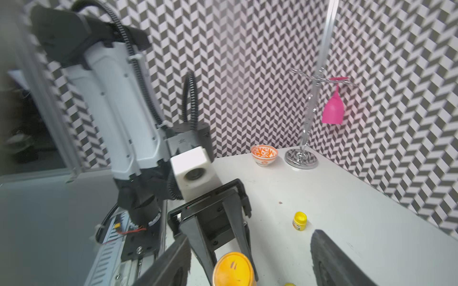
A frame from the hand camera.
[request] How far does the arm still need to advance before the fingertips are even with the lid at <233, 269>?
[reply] 1.2 cm
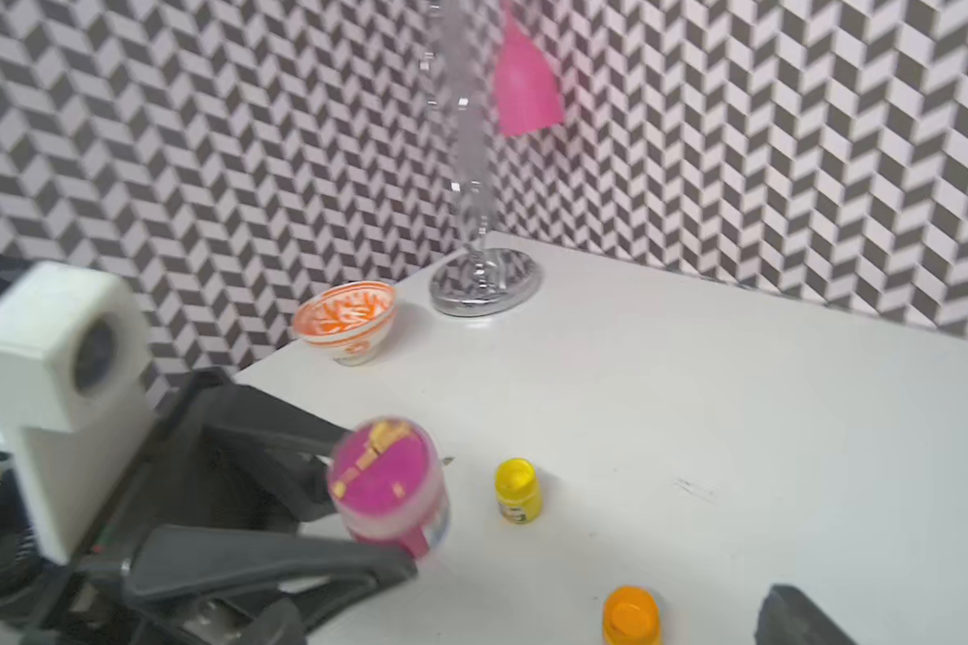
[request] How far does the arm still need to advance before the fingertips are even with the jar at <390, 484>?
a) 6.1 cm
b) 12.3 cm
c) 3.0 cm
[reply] a) 6.1 cm
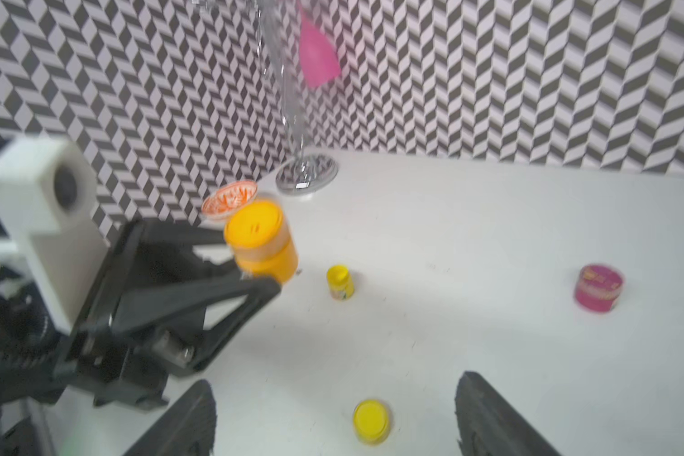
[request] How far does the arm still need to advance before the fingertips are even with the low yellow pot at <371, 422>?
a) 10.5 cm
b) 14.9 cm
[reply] a) 10.5 cm
